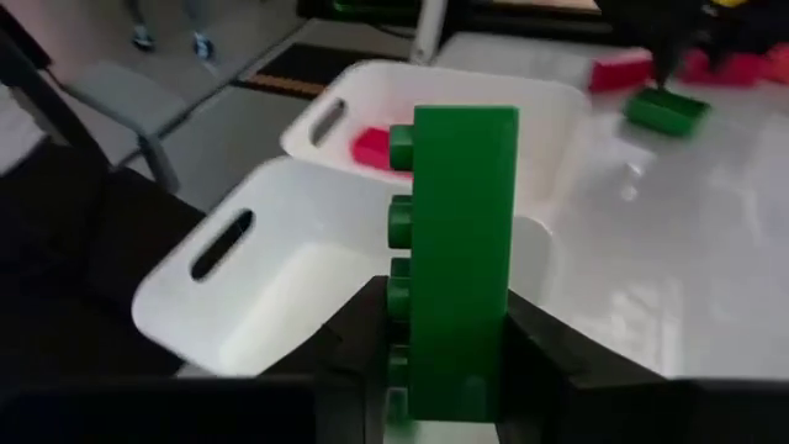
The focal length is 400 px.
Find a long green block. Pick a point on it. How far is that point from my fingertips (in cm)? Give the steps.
Where the fingertips would meet: pixel (432, 291), depth ≈ 10.9 cm
Long green block: pixel (453, 221), depth ≈ 7.8 cm
Forward = object depth - fingertip depth = 7.8 - 10.9 = -3.1 cm
Right of the fingertips ≈ 0.1 cm
Down from the fingertips ≈ -1.9 cm
Distance = √(forward² + right² + down²) = √((-3.1)² + 0.1² + (-1.9)²) = 3.6 cm
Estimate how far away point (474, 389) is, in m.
0.081
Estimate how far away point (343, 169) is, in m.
0.258
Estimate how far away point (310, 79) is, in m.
2.664
